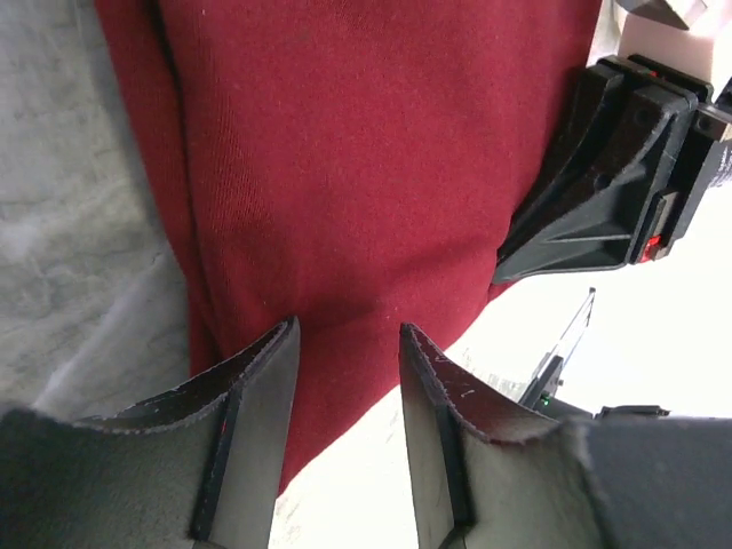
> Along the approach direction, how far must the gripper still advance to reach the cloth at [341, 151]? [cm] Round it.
4 cm.
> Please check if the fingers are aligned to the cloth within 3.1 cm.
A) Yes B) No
B)
